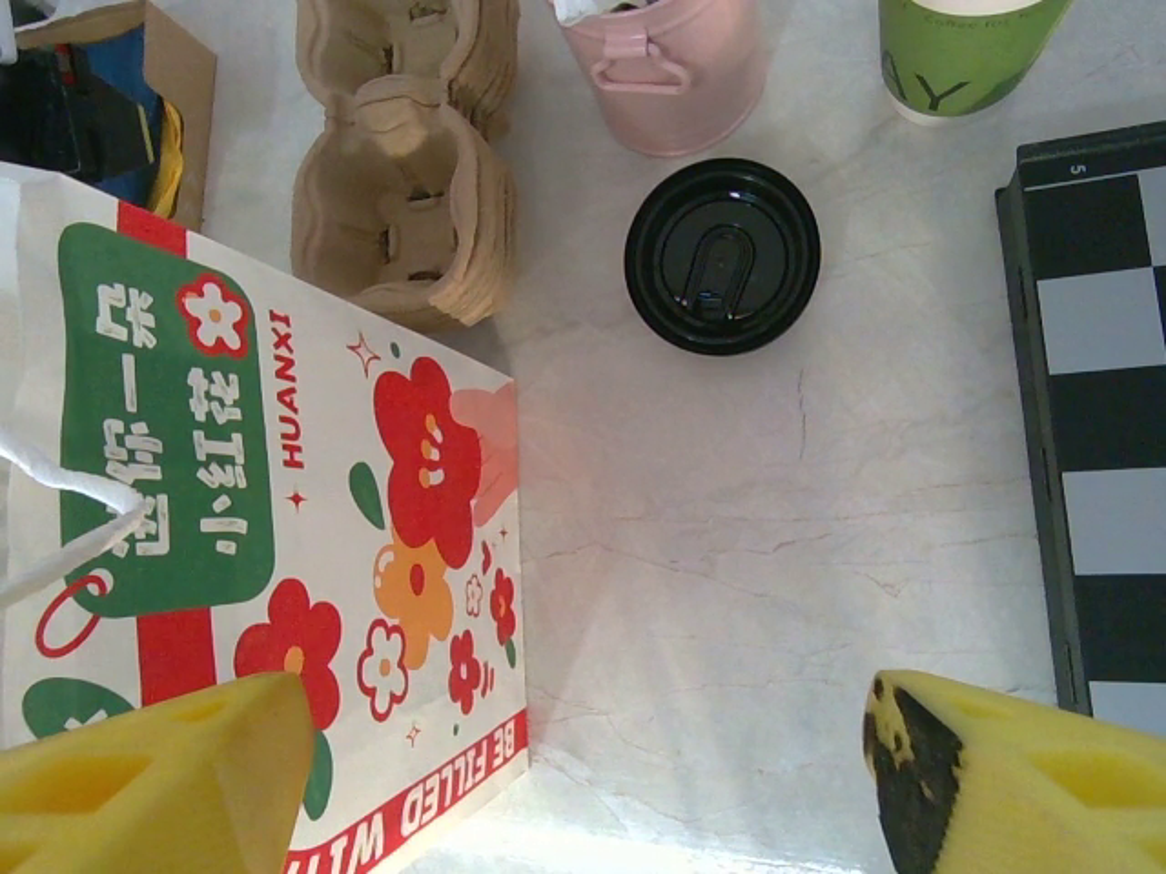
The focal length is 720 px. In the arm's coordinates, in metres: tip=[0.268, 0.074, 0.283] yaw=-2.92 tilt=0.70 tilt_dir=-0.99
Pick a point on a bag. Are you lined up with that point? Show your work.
Bag: at (274, 456)
Where the gripper would land if lowered straight down: (743, 609)
Error right in the picture ≈ -0.118 m
Error up in the picture ≈ 0.053 m
Picture right, in the arm's axes = (cos(yaw), sin(yaw)) = (cos(-2.92), sin(-2.92)) = (-0.976, -0.220)
Picture up, in the arm's axes = (-sin(yaw), cos(yaw)) = (0.220, -0.976)
Move = error right * picture right + error up * picture up = -0.118 * (-0.976, -0.220) + 0.053 * (0.220, -0.976) = (0.127, -0.026) m
Target = tip + move = (0.268, 0.074) + (0.127, -0.026) = (0.395, 0.048) m
Distance to move = sqrt(0.127^2 + (-0.026)^2) = 0.130 m
Lined up (within 0.02 m)? 0.130 >= 0.02, so no
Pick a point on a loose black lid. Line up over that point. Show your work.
Loose black lid: at (724, 255)
Where the gripper would land if lowered straight down: (743, 609)
Error right in the picture ≈ 0.003 m
Error up in the picture ≈ 0.169 m
Picture right, in the arm's axes = (cos(yaw), sin(yaw)) = (cos(-2.92), sin(-2.92)) = (-0.976, -0.220)
Picture up, in the arm's axes = (-sin(yaw), cos(yaw)) = (0.220, -0.976)
Move = error right * picture right + error up * picture up = 0.003 * (-0.976, -0.220) + 0.169 * (0.220, -0.976) = (0.034, -0.166) m
Target = tip + move = (0.268, 0.074) + (0.034, -0.166) = (0.302, -0.092) m
Distance to move = sqrt(0.034^2 + (-0.166)^2) = 0.169 m
Lined up already (within 0.02 m)? 0.169 >= 0.02, so no
